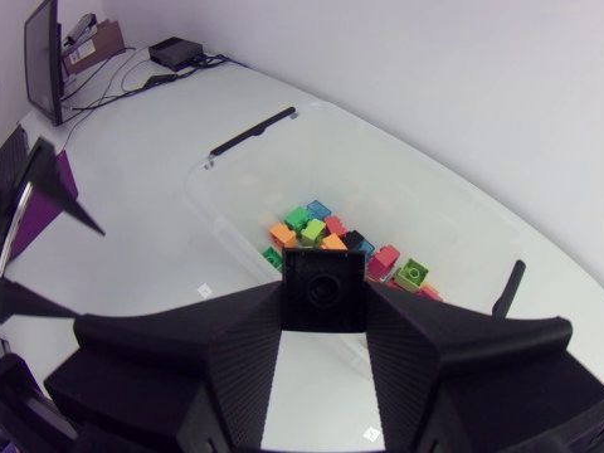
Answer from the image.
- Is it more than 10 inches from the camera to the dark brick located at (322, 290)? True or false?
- False
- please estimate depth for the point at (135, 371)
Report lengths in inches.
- 1.5 inches from the camera.
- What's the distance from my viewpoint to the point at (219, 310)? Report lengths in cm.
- Estimated at 6.5 centimeters.
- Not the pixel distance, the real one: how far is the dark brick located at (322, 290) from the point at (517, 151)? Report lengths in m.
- It's about 0.478 meters.
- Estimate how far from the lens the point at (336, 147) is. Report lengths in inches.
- Close to 12.9 inches.
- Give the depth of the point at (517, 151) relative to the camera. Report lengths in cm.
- I'd estimate 37.7 centimeters.
